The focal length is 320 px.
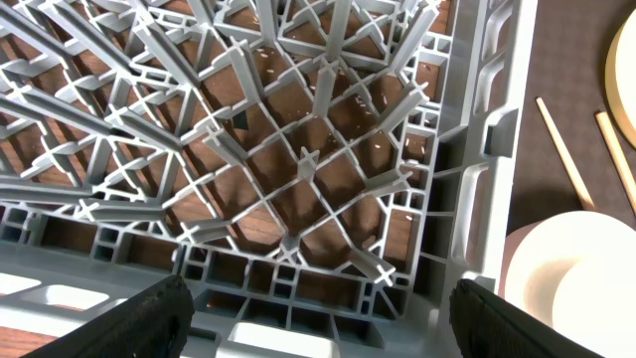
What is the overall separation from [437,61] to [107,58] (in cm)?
25.7

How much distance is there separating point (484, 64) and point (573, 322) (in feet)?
0.55

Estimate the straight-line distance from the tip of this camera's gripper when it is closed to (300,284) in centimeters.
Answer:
16.6

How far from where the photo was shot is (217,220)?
24.2 cm

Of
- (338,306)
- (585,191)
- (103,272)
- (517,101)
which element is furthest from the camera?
(585,191)

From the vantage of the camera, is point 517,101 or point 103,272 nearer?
point 517,101

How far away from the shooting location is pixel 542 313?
196mm

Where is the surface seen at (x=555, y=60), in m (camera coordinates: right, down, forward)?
(0.212, -0.108, 0.289)

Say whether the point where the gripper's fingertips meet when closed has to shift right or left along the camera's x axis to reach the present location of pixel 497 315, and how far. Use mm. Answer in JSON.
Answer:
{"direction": "right", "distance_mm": 41}

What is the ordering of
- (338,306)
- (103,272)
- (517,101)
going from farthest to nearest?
(338,306)
(103,272)
(517,101)

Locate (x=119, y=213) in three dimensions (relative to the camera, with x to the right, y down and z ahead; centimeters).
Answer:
(-11.9, 2.0, 18.9)

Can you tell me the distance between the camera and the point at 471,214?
0.21 meters

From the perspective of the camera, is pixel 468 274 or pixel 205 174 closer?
pixel 468 274

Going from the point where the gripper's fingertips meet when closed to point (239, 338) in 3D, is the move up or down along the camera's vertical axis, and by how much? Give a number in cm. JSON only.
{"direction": "down", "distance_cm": 5.5}

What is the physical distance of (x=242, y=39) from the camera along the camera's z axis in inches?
10.48

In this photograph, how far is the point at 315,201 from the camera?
0.855 feet

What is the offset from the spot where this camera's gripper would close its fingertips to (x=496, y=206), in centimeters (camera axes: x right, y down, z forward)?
(9.5, -1.9, 7.7)

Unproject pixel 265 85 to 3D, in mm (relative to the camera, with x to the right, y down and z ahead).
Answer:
(-46, -79, 269)

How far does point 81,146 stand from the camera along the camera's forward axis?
24.9cm

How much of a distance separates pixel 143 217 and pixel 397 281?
0.625 ft

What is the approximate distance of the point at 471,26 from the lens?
0.24 m

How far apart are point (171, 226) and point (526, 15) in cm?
27.9

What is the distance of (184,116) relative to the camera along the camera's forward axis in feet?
0.83

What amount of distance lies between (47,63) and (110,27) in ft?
0.19

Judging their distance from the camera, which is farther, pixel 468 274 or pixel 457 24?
pixel 457 24

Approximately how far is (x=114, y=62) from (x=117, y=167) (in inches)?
3.12

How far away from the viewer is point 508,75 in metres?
0.18
